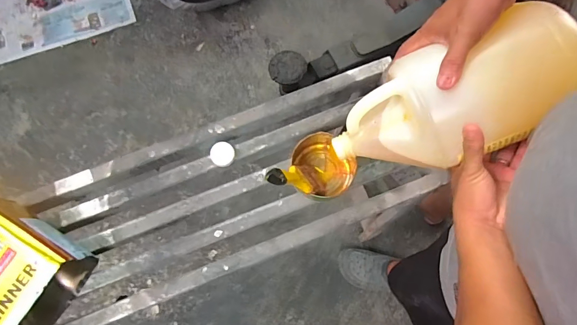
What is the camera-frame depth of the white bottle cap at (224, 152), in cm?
62.2
